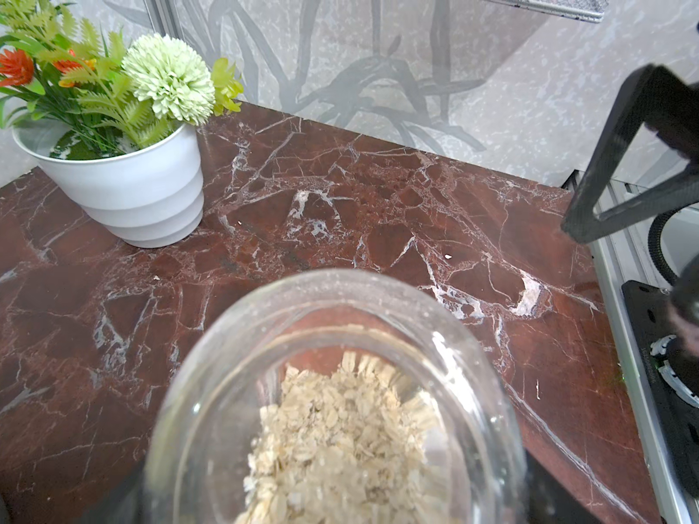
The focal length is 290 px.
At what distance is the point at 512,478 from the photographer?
2.52 inches

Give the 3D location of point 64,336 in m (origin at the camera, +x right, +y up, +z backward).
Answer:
(-0.247, -0.061, -0.252)

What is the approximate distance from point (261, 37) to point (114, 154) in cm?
34.7

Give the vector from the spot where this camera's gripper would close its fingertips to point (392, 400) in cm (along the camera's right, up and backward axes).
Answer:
(1.1, 1.9, 2.5)

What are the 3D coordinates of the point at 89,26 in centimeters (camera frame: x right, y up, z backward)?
(-18.6, 15.8, -20.7)

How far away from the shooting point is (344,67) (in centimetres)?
47.8

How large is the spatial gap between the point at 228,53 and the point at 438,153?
1.344 feet

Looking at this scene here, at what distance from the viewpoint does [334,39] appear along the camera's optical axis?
45.6 centimetres

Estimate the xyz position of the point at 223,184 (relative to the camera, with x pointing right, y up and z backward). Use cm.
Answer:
(-16.6, 9.5, -38.4)

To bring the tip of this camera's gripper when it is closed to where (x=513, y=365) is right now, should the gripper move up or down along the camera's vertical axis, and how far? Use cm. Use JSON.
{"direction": "down", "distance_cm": 4.2}

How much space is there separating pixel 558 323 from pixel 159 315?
1.316 feet

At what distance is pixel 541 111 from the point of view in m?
0.44

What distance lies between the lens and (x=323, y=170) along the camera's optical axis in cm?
42.3

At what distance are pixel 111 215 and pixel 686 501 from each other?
1.706 ft

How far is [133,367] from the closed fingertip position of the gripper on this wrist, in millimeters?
236

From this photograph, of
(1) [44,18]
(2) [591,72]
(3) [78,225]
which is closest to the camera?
(1) [44,18]

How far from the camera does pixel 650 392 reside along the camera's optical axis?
27.4cm

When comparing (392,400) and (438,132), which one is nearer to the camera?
(392,400)

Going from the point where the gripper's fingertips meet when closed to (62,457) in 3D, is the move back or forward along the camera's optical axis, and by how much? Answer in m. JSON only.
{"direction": "forward", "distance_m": 0.109}

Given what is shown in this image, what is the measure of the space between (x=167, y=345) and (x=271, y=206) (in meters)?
0.19

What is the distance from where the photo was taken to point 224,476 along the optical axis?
0.06 meters

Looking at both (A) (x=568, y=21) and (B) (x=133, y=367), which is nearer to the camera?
(B) (x=133, y=367)

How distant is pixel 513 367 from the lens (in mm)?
281

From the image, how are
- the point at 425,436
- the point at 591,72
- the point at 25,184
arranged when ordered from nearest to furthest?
the point at 425,436
the point at 25,184
the point at 591,72

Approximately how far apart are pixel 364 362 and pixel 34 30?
0.30 m

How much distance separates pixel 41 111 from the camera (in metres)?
0.21
